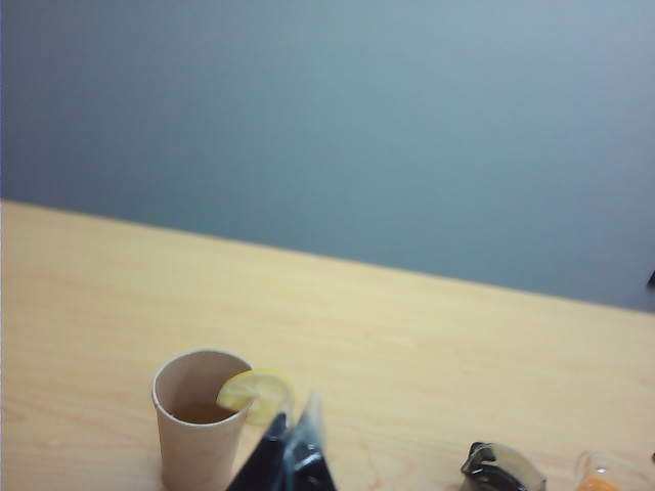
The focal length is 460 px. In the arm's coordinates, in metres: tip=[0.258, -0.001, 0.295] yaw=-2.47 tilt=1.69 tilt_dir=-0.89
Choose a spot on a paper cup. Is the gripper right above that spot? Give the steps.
Paper cup: pixel (199, 450)
Spot straight below the gripper: below the image
Error right in the image ~ -0.056 m
Error up in the image ~ 0.171 m
Image right, in the arm's axes = (cos(yaw), sin(yaw)) = (cos(-2.47), sin(-2.47)) = (-0.783, -0.622)
Image up, in the arm's axes = (-sin(yaw), cos(yaw)) = (0.622, -0.783)
Move = error right * image right + error up * image up = -0.056 * (-0.783, -0.622) + 0.171 * (0.622, -0.783) = (0.150, -0.099) m
Goal = tip + move = (0.258, -0.001) + (0.150, -0.099) = (0.408, -0.100) m
Length of the move = sqrt(0.150**2 + (-0.099)**2) = 0.180 m
Lined up (within 0.02 m)? 0.180 >= 0.02, so no
